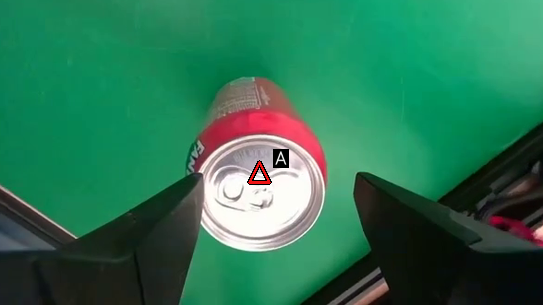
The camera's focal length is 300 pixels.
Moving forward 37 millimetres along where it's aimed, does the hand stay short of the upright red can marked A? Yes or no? no
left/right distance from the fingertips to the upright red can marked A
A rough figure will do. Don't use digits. left by nine millimetres
